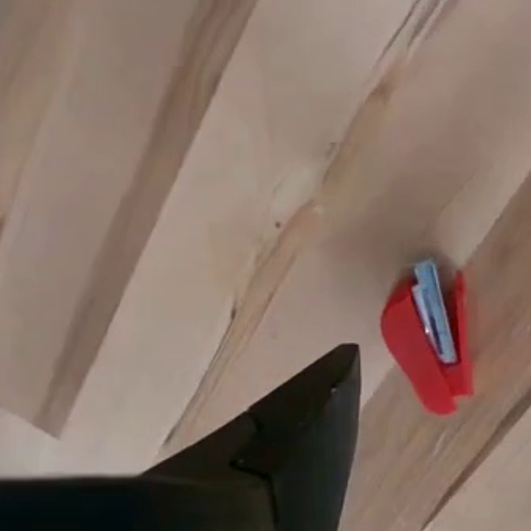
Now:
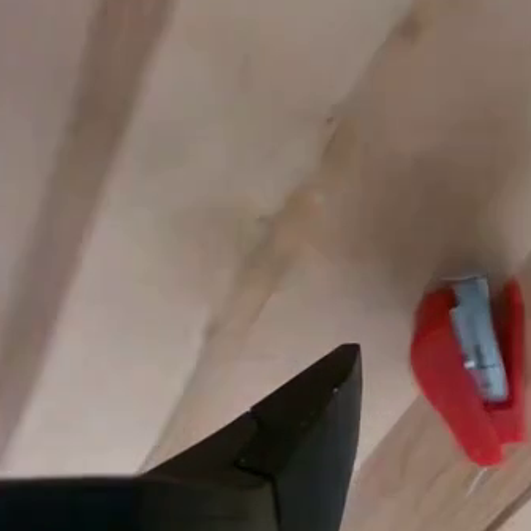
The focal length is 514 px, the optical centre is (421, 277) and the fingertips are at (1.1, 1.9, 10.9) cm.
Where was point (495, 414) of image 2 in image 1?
[447, 372]
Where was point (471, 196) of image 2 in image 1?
[429, 206]
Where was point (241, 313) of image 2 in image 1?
[257, 299]
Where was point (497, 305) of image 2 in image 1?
[447, 286]
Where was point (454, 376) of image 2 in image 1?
[415, 341]
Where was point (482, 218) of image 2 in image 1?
[438, 223]
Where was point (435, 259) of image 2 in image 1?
[403, 254]
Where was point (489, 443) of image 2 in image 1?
[443, 396]
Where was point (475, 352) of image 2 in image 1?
[430, 321]
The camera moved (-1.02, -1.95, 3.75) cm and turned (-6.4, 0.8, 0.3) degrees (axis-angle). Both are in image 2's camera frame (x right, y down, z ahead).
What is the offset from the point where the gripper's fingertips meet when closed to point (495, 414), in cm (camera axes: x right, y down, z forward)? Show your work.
In image 1: (447, 372)
Lens distortion: small
Corrected for the turn = (447, 372) rotated by (6.4, -0.8, -0.3) degrees = (440, 313)
Shift in y = 313 - 414 = -101 px
Pixels from centre = 313 - 277 = 36 px
Depth = (focal length · move down - pixels from centre · move ahead) / shift = (514 · (-1.95) - 36 · 3.75) / (-101) = (-1002.3 - 135) / (-101) = -1137.3 / (-101) = 11.3 cm
Right of the camera = (x - centre x) · depth / focal length = (495 - 421) · 11.3 / 514 = 1.6 cm
Down from the camera = (y - centre y) · depth / focal length = (414 - 277) · 11.3 / 514 = 3.0 cm
From the fingertips = (right, down, depth) - fingertips = (1.6, 3.0, 11.3) - (1.1, 1.9, 10.9) = (0.5, 1.1, 0.4) cm
Between the fingers? maybe
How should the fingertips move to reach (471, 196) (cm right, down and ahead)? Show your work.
In image 1: (429, 206)
Lens distortion: small
Corrected for the turn = (429, 206) rotated by (6.4, -0.8, -0.3) degrees = (421, 146)
Shift in x = 421 - 471 = -50 px
Pixels from centre = 421 - 421 = 0 px
Depth = (focal length · move right - pixels from centre · move ahead) / shift = (514 · (-1.02) - 0 · 3.75) / (-50) = (-524.28 - 0) / (-50) = -524.28 / (-50) = 10.5 cm
Right of the camera = (x - centre x) · depth / focal length = (471 - 421) · 10.5 / 514 = 1.0 cm
Down from the camera = (y - centre y) · depth / focal length = (196 - 277) · 10.5 / 514 = -1.7 cm
From the fingertips = (right, down, depth) - fingertips = (1.0, -1.7, 10.5) - (1.1, 1.9, 10.9) = (-0.1, -3.6, -0.4) cm
Between the fingers? no
